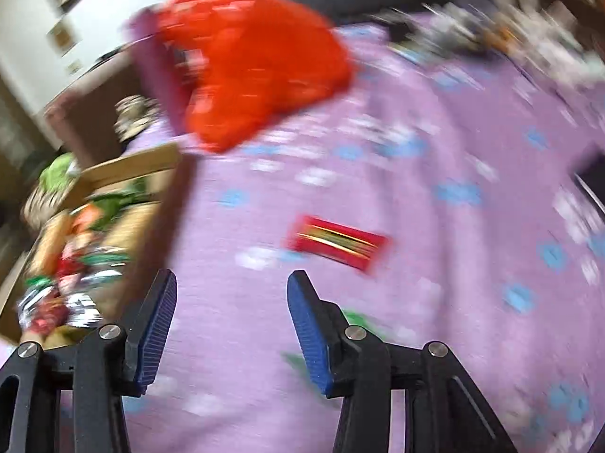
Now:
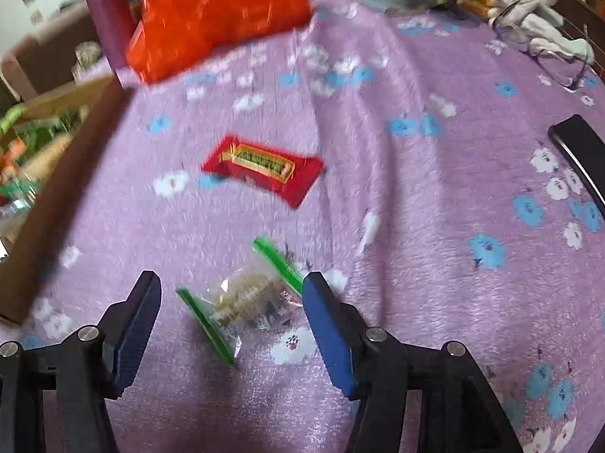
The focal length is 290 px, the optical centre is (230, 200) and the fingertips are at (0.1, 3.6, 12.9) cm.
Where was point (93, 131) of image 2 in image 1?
[171, 204]
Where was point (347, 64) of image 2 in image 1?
[397, 133]
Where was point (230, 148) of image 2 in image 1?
[307, 225]
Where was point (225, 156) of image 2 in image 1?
[304, 233]
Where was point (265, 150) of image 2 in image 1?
[338, 227]
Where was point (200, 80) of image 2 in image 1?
[265, 152]
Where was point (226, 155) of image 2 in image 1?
[305, 232]
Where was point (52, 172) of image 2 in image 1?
[137, 244]
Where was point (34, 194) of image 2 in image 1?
[121, 264]
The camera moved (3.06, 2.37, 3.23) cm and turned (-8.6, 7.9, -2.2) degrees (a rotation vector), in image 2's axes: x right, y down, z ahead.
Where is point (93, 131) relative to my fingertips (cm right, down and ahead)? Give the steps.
In image 1: (171, 204)
Lens distortion: too large to triangulate
Depth ~ 26.9 cm
Right of the camera ~ -14.1 cm
Down from the camera ~ -7.1 cm
Offset = (right, down, depth) - fingertips = (-14.1, -7.1, 26.9) - (0.1, 3.6, 12.9) = (-14.2, -10.7, 14.0) cm
Between the fingers? no
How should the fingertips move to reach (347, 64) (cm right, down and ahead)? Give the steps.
In image 1: (397, 133)
Lens distortion: too large to triangulate
Depth ~ 22.8 cm
Right of the camera ~ 10.7 cm
Down from the camera ~ -12.5 cm
Offset = (right, down, depth) - fingertips = (10.7, -12.5, 22.8) - (0.1, 3.6, 12.9) = (10.6, -16.1, 9.9) cm
Between the fingers? no
